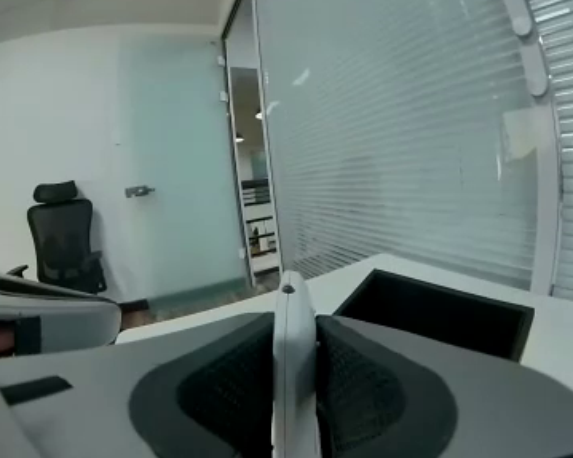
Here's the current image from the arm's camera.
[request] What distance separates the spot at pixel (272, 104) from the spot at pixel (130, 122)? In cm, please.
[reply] about 141.2 centimetres
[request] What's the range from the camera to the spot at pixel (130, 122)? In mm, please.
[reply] about 1722 millimetres
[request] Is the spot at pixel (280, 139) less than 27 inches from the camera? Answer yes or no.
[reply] no
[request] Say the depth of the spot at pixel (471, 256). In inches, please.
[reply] about 17.1 inches
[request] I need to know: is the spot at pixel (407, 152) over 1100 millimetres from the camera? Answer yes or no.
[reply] no
